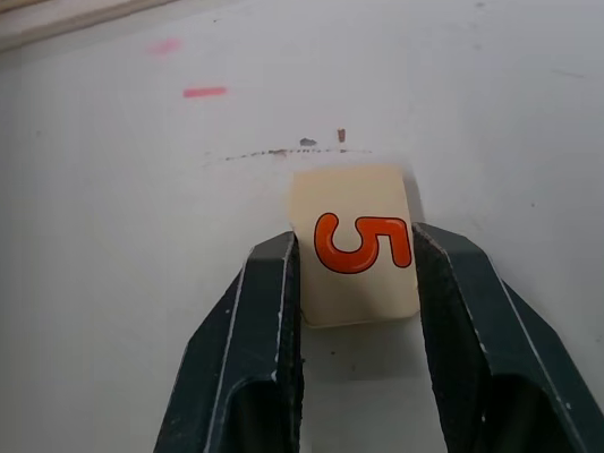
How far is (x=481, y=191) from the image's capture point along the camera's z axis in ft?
0.355

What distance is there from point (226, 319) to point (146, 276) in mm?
40

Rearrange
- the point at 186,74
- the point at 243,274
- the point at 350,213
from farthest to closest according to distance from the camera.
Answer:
the point at 186,74
the point at 350,213
the point at 243,274

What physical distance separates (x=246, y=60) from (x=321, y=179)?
0.044 metres

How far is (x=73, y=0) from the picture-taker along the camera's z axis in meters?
0.124

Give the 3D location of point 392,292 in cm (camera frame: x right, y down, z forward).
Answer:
(1.9, 1.4, 9.4)

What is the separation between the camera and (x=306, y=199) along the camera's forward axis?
4.04 inches

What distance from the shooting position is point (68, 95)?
118 mm

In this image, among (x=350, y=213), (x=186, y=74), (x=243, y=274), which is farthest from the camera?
(x=186, y=74)

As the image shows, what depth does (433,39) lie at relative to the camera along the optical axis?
0.124 m

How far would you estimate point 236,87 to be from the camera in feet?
0.391

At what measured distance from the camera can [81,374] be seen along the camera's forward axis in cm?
9.3

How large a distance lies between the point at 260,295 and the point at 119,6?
0.331ft

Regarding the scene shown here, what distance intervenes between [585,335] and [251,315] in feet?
0.247

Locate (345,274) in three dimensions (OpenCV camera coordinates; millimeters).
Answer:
(9, 10, 95)

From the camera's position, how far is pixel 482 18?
4.98 inches

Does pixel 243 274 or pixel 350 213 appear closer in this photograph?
pixel 243 274

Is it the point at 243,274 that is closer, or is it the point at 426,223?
the point at 243,274

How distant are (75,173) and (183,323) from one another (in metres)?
0.047

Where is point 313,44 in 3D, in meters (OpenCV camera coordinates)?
(0.003, -0.052, 0.124)

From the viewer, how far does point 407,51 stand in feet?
0.403

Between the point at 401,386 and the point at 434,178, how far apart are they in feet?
0.165
